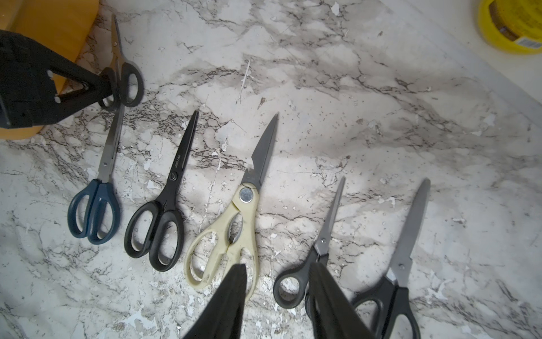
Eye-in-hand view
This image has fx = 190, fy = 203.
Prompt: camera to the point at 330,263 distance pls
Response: Roughly 19.6 centimeters

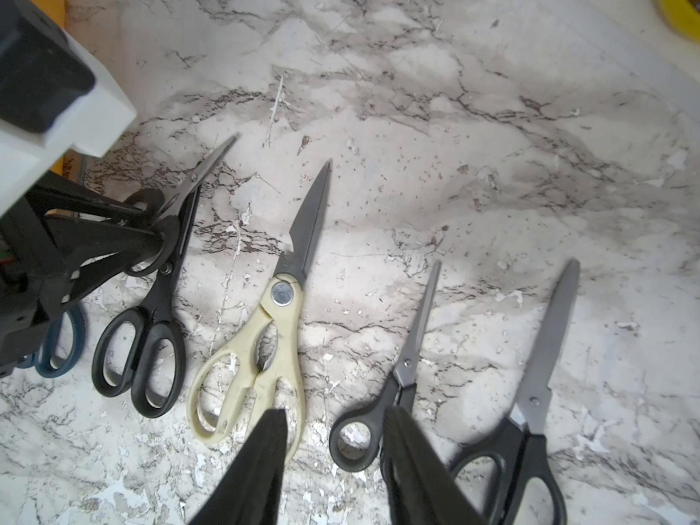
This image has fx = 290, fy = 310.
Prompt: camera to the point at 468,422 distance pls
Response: Roughly 19.2 centimeters

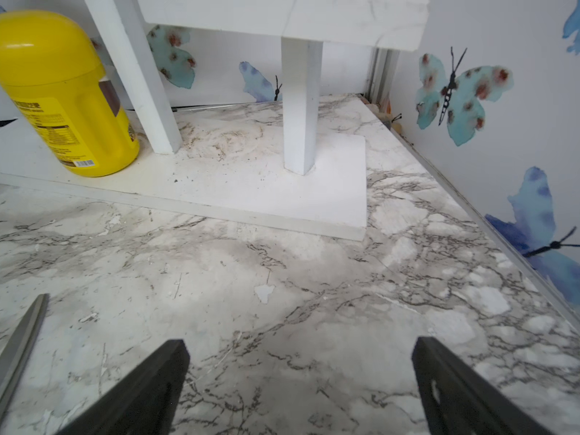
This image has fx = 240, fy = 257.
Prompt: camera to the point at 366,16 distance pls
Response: Roughly 10.6 centimeters

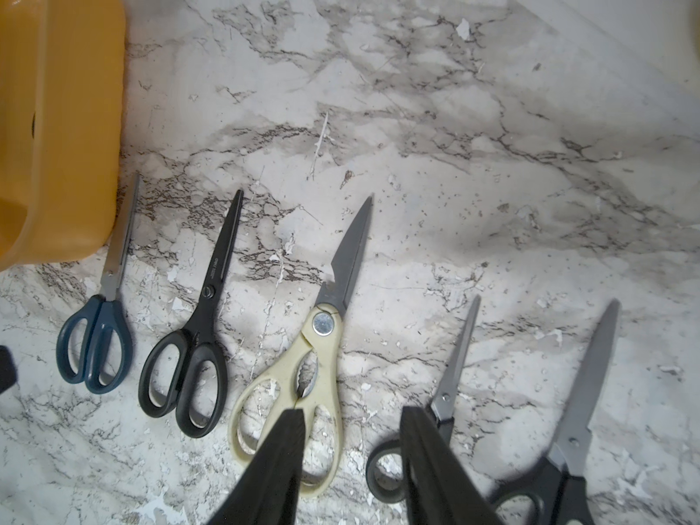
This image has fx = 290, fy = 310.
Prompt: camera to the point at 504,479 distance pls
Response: Roughly 18.8 centimeters

